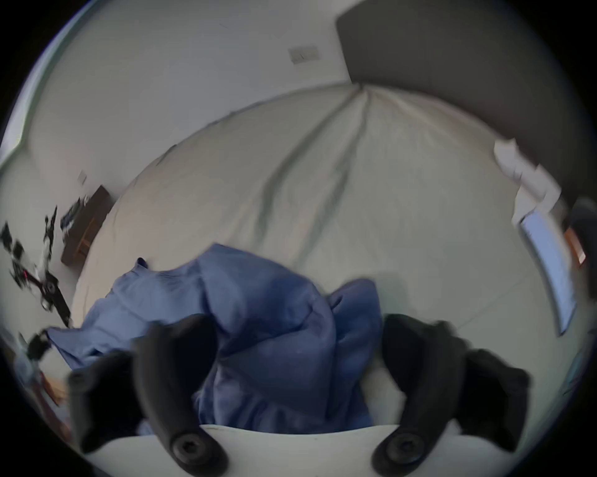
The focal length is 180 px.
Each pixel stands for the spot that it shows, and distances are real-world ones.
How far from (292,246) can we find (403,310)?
0.117 m

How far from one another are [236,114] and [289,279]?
1.100 meters

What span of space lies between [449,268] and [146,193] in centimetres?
88.5

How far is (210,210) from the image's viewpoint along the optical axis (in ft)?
0.866

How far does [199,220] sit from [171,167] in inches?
23.11

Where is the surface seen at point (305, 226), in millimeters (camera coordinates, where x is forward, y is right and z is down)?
(186, 8, -13)

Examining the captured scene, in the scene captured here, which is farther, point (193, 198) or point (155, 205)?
point (155, 205)

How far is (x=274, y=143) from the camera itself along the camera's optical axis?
1.153 ft

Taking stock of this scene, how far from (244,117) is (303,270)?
864mm

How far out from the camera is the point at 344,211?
185mm

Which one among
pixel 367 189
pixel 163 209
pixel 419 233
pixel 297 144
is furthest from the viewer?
pixel 163 209

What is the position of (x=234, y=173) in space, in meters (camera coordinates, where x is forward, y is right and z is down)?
(0.316, -0.124, -0.128)

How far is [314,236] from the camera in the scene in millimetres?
176

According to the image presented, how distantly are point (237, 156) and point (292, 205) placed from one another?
259 millimetres

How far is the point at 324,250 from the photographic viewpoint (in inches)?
6.44

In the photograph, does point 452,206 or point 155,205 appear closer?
point 452,206

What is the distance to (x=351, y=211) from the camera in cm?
18.1

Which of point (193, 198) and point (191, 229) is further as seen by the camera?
point (193, 198)

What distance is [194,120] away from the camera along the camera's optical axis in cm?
87.7

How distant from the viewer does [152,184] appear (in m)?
0.562

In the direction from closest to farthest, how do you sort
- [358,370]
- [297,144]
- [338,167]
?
[358,370] < [338,167] < [297,144]

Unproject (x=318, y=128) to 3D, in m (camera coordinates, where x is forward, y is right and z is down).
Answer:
(0.342, 0.046, -0.245)

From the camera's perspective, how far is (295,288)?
0.551ft
